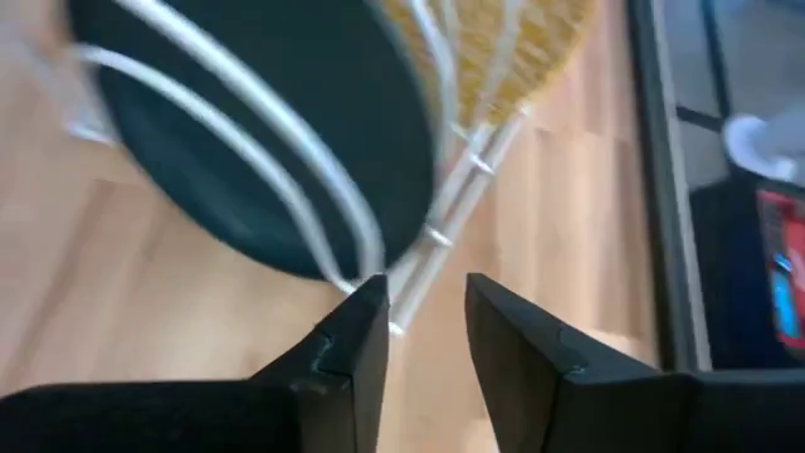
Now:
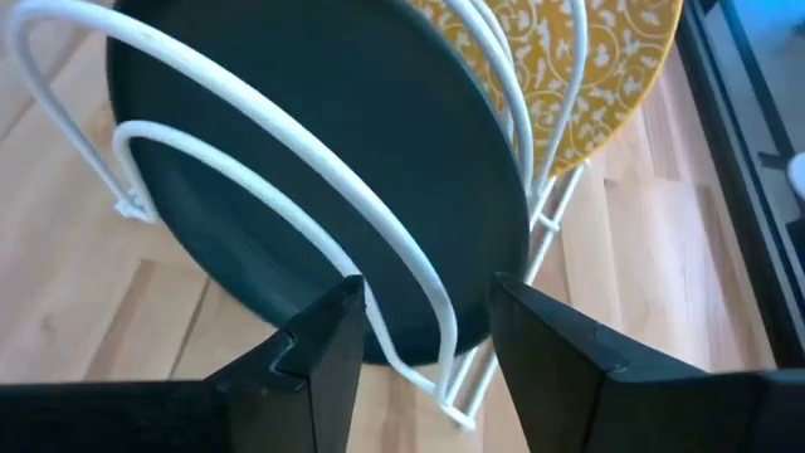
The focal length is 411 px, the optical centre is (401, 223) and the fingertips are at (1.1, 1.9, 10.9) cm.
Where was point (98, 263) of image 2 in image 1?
[54, 182]
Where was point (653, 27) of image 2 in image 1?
out of view
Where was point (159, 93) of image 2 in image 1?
[121, 29]
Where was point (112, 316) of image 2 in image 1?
[71, 234]
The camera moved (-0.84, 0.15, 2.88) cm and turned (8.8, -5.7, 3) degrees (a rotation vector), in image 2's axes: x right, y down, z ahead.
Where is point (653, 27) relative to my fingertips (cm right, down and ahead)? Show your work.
Same point in image 1: out of view, so can't triangulate
Depth: about 20.5 cm
Right of the camera: about 12.7 cm
Down from the camera: about -9.9 cm
Offset = (right, down, depth) - fingertips = (12.7, -9.9, 20.5) - (1.1, 1.9, 10.9) = (11.6, -11.8, 9.6) cm
Would closing now pinch that exact spot? no
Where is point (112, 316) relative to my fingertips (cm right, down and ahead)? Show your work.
Same point in image 1: (71, 234)
Lens distortion: small, but there's too little parallax to triangulate reliably
Depth: about 23.5 cm
Right of the camera: about -16.8 cm
Down from the camera: about 5.4 cm
Offset = (right, down, depth) - fingertips = (-16.8, 5.4, 23.5) - (1.1, 1.9, 10.9) = (-17.9, 3.5, 12.6) cm
Would closing now pinch that exact spot? no
